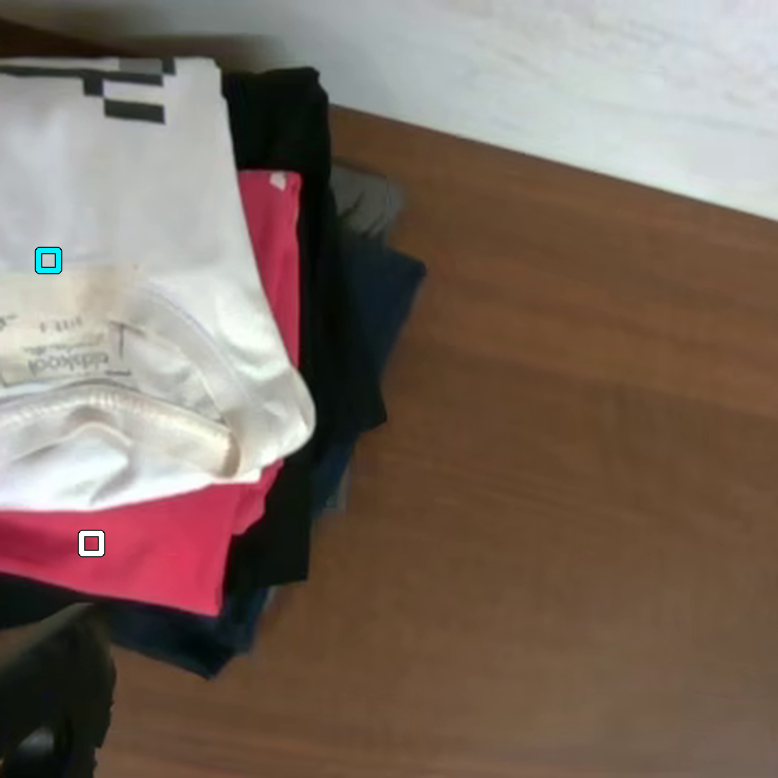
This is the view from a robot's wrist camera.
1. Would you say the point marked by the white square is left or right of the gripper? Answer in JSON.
{"result": "left"}
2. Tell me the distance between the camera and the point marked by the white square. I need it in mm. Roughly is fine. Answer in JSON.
{"result_mm": 321}
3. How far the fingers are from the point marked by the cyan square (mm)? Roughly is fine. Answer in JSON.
{"result_mm": 288}
